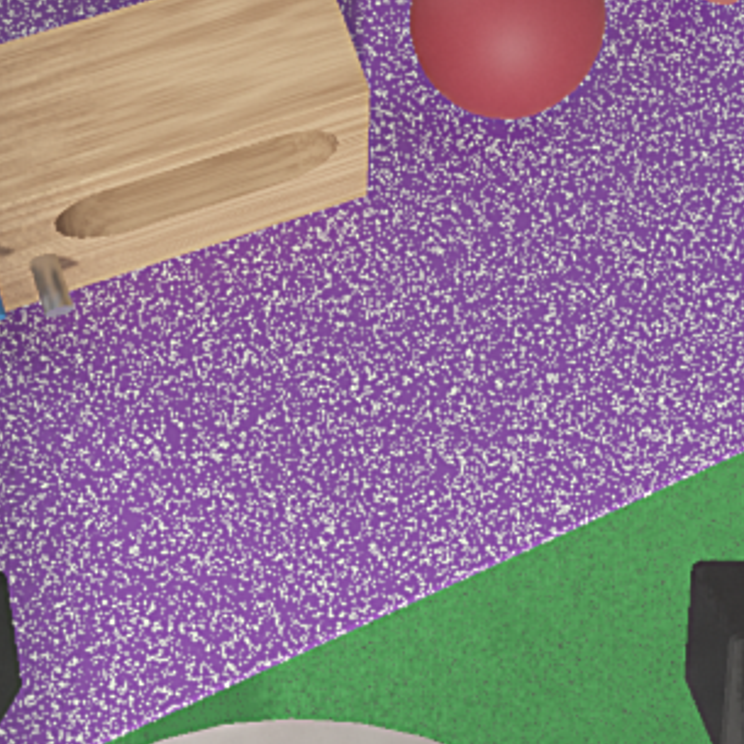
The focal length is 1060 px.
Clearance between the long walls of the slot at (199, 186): 1.5 inches
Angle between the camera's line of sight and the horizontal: 80 deg
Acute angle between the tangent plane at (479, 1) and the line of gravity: 60 deg
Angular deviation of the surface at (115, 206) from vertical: 82 deg
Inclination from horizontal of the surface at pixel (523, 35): 37 deg
